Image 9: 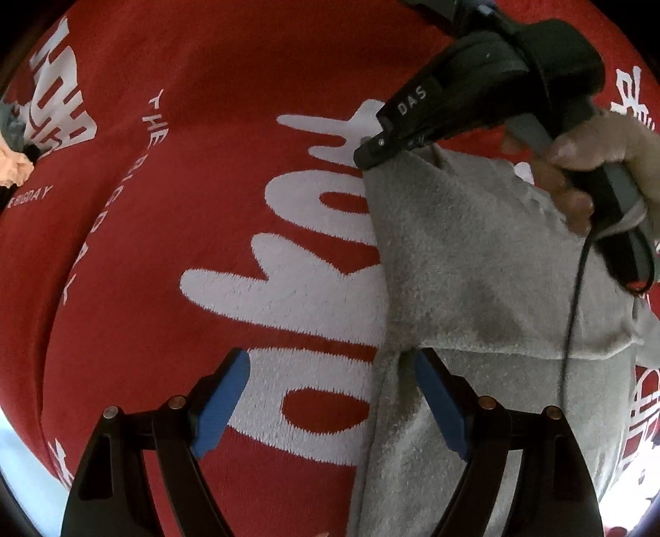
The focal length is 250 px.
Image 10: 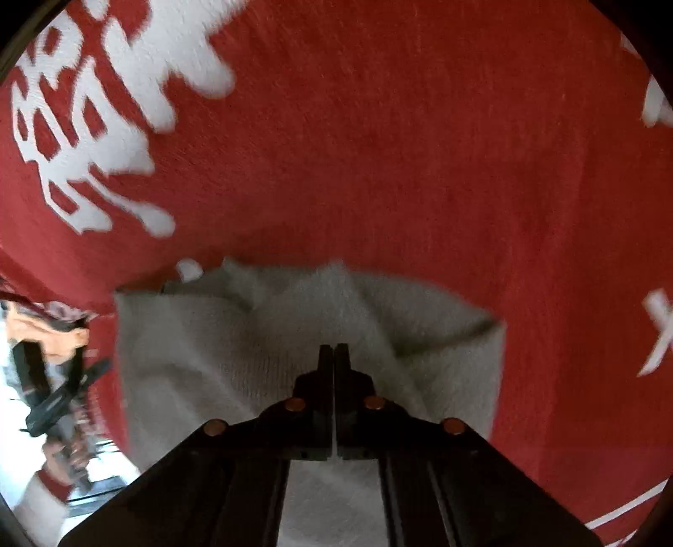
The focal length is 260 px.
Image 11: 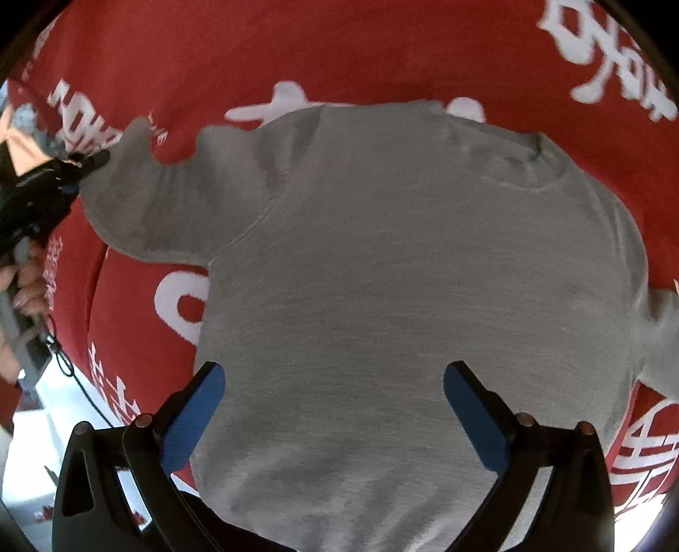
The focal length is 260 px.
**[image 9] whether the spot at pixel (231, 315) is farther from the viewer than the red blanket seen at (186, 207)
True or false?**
False.

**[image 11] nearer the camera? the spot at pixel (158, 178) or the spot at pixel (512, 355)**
The spot at pixel (512, 355).

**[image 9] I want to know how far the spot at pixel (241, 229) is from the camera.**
About 15.1 centimetres.

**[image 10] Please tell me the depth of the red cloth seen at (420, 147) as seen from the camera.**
About 9.4 centimetres.

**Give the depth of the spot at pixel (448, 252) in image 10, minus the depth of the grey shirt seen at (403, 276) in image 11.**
-3.6 centimetres.

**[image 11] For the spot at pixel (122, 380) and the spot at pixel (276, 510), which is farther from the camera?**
The spot at pixel (122, 380).

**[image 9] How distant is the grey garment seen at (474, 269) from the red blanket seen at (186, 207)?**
About 19.9 centimetres.

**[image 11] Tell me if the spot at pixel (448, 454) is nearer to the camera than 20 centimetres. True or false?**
True.

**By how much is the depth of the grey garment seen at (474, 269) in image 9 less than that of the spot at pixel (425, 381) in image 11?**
2.1 centimetres.

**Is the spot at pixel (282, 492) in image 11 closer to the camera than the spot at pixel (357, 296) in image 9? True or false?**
False.

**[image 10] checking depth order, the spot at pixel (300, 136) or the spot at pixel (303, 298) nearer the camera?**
The spot at pixel (300, 136).

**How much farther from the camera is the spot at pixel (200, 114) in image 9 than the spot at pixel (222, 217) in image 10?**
6.0 centimetres.

